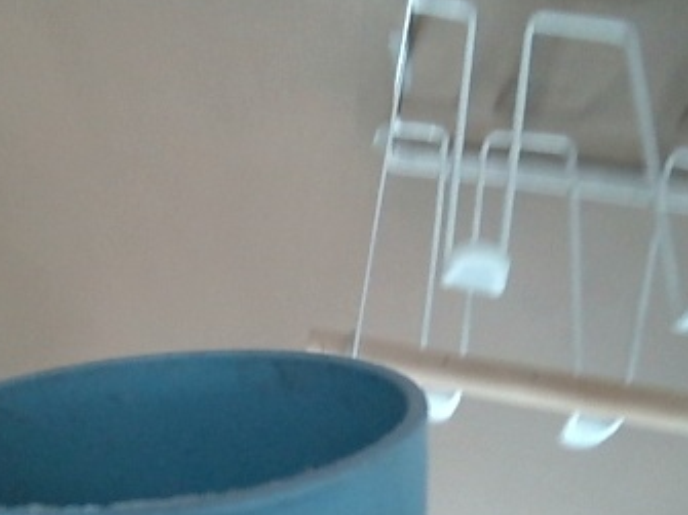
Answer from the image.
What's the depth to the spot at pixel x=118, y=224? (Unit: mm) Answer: 558 mm
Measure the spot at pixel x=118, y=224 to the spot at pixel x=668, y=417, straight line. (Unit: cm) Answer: 39.0 cm
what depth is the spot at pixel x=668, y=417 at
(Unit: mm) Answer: 295 mm
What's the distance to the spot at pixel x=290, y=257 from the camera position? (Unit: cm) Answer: 55.7 cm
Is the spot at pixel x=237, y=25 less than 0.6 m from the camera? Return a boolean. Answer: true
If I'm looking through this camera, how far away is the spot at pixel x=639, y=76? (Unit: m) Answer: 0.392 m
